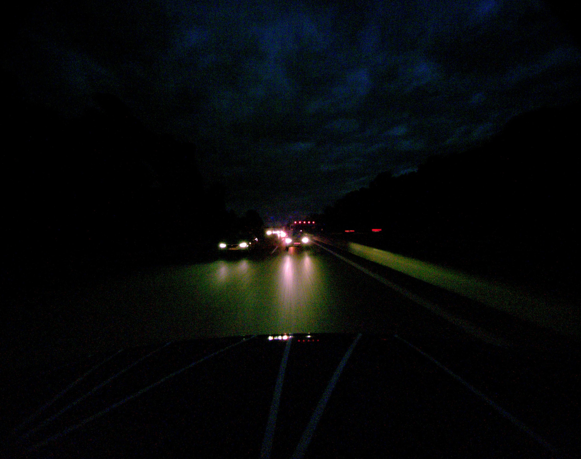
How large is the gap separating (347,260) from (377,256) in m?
1.89

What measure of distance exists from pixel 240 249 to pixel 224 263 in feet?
8.63

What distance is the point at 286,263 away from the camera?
10.2 m

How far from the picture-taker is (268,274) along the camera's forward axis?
770 cm

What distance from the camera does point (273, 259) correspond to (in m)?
11.8

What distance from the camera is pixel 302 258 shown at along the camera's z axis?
1159 centimetres

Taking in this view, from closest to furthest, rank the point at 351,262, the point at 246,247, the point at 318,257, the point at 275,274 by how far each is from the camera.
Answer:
1. the point at 275,274
2. the point at 351,262
3. the point at 318,257
4. the point at 246,247

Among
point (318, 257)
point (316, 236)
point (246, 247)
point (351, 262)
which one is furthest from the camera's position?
point (316, 236)

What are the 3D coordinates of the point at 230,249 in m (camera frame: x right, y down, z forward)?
(-3.87, 1.15, 13.00)

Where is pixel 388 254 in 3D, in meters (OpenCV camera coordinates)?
(3.73, 0.87, 7.85)

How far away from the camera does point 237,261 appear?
11310 mm

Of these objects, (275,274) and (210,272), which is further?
(210,272)

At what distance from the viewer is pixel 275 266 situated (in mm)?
9324

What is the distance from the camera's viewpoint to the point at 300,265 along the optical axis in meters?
9.45

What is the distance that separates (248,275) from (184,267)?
13.2 feet

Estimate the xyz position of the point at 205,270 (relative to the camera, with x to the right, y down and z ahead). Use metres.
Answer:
(-3.79, 1.69, 8.99)

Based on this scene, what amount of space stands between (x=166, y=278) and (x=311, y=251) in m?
9.63

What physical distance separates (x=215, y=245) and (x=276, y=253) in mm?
12164

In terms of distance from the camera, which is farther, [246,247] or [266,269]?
[246,247]

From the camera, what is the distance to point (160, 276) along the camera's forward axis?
26.0 ft

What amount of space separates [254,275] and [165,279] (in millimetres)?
3148

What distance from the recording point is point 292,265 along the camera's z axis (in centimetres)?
941
